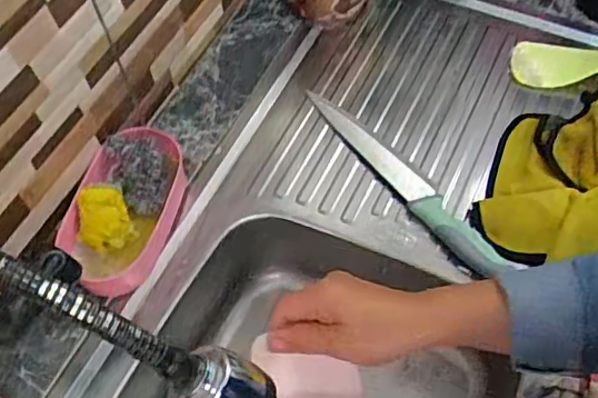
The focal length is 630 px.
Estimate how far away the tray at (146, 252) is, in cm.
61.3
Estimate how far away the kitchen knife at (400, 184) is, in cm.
66.9
